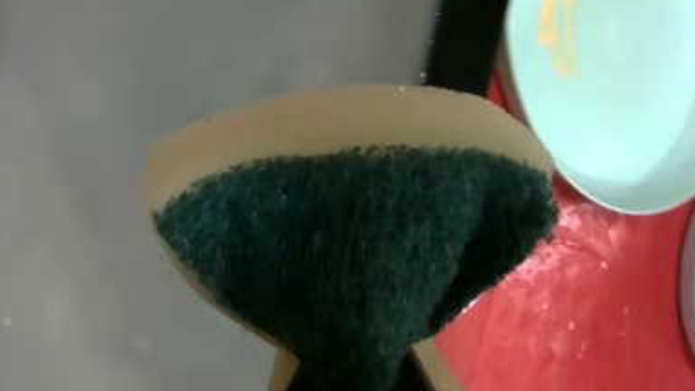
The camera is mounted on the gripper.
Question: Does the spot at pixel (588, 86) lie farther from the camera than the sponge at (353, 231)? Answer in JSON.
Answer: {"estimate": true}

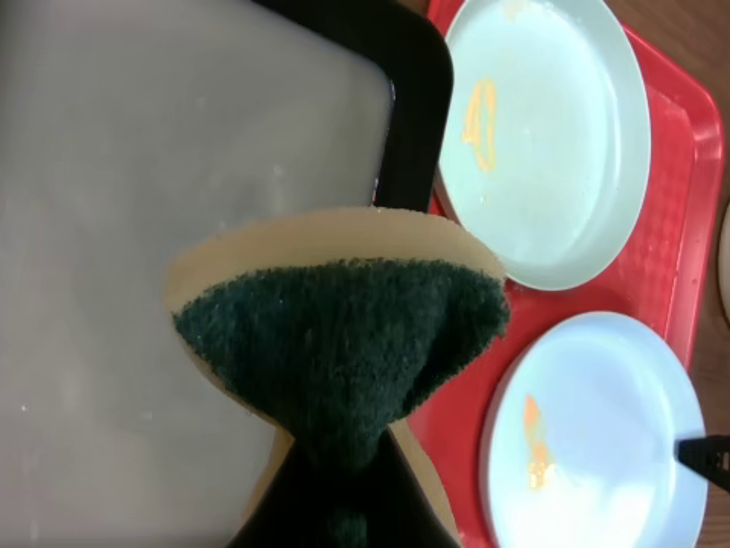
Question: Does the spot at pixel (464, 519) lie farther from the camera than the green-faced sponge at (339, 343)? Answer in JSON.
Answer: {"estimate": true}

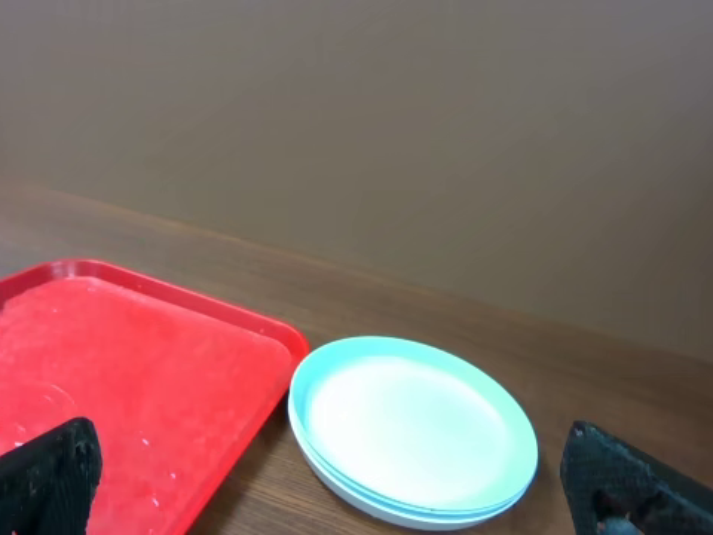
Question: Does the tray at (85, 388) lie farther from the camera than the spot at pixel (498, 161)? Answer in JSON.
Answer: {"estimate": false}

